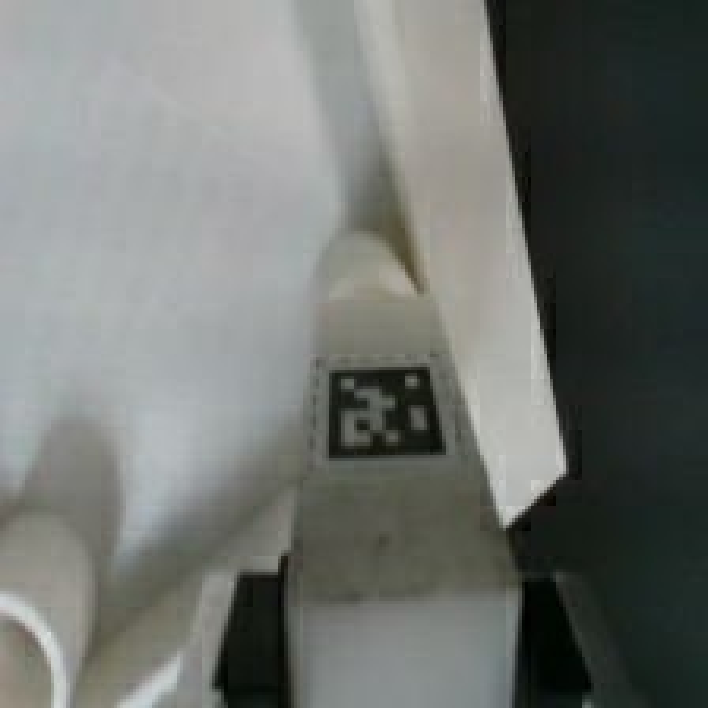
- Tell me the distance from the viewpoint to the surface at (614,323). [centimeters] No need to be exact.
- roughly 18 cm
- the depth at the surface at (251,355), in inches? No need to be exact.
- roughly 6 in
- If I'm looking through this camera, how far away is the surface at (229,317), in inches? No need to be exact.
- roughly 6 in
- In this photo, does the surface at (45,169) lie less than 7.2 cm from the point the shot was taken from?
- no
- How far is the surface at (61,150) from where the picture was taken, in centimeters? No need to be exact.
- roughly 14 cm
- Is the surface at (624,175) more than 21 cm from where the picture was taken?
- no
